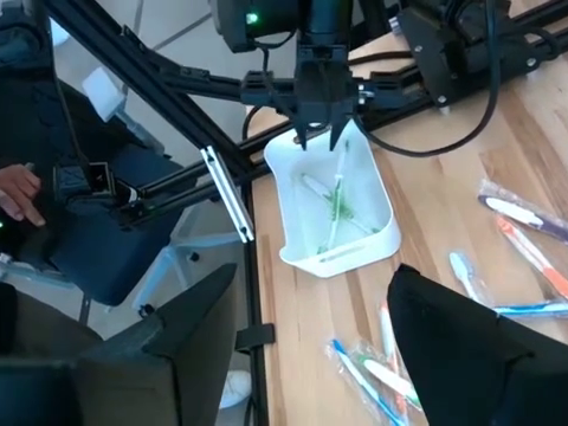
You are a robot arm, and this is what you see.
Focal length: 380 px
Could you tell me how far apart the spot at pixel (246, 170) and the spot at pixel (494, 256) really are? approximately 37.1 centimetres
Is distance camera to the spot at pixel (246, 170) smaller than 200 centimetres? yes
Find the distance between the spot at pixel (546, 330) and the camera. approximately 36.6 centimetres
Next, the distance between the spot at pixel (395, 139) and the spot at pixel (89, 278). approximately 106.1 centimetres
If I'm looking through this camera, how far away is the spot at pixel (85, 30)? approximately 39.0 centimetres
